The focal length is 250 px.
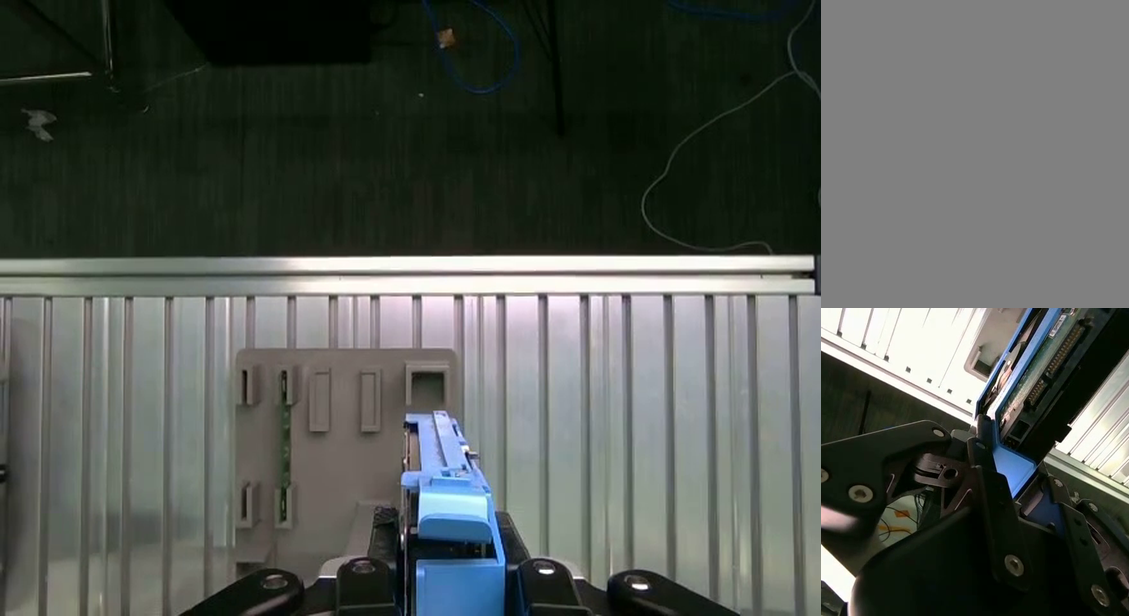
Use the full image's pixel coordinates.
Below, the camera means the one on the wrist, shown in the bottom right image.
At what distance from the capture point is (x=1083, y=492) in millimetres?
1616

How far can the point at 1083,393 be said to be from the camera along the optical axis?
0.375 feet

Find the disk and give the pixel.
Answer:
(1041, 372)

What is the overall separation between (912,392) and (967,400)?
10.1 centimetres

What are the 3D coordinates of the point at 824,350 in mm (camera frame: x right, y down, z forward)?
(-252, -188, 433)

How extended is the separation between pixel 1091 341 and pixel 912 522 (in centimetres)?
157.6

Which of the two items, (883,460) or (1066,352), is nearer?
(883,460)

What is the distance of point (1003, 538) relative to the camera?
0.074 meters

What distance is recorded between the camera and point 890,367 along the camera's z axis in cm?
44.9

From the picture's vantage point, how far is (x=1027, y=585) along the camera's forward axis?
0.065 metres

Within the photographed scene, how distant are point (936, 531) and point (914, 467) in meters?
0.042

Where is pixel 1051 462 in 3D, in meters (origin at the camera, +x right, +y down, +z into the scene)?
(0.166, 0.001, 0.542)

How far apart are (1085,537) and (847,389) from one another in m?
1.445

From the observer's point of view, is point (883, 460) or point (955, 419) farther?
point (955, 419)

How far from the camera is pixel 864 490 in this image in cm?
7.2

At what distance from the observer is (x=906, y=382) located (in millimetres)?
466

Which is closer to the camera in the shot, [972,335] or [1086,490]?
[972,335]

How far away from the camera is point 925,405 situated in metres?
1.333
